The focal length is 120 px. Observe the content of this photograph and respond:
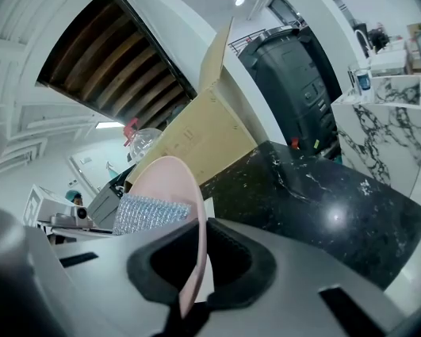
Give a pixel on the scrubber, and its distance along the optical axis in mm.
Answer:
(149,213), 116 mm

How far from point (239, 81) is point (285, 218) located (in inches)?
25.97

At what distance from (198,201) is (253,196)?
199 mm

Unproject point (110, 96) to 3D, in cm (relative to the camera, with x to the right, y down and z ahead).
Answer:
(-144.5, -102.6, 123.9)

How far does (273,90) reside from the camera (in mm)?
642

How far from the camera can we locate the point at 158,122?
89.23 inches

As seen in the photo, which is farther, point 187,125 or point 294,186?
point 187,125

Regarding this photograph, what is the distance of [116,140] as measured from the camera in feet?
9.665

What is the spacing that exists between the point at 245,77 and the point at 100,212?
1338 millimetres

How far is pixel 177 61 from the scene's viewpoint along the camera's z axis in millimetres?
1471

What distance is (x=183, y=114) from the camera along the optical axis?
370 mm

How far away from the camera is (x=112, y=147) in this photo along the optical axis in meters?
2.750

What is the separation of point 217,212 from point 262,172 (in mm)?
164

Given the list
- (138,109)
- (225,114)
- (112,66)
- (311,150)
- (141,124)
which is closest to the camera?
(225,114)

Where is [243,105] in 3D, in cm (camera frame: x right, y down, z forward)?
(19.5, -36.1, 62.8)

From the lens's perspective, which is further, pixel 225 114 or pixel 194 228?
pixel 225 114

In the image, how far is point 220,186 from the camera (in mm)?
407

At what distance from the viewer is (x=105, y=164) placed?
2312mm

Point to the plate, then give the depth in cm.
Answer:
(170, 178), 17.7 cm
